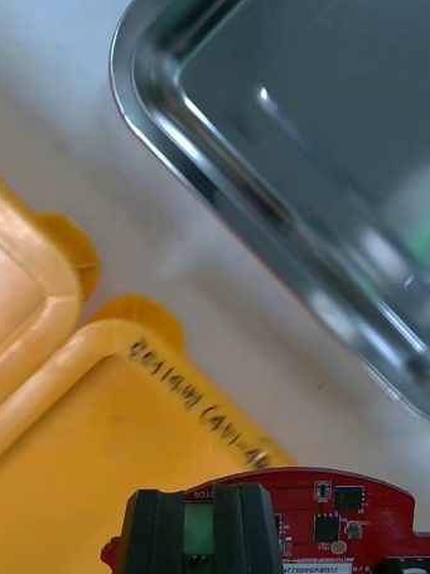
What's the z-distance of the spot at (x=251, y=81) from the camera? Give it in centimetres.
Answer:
23.3 cm
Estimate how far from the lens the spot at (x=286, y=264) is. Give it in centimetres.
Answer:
24.3 cm
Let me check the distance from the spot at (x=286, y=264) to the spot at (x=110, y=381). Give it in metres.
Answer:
0.113 m
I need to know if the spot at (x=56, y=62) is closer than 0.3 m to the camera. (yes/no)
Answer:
Yes
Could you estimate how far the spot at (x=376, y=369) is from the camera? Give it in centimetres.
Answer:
25.4 cm
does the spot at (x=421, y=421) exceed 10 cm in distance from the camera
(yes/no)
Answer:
Yes
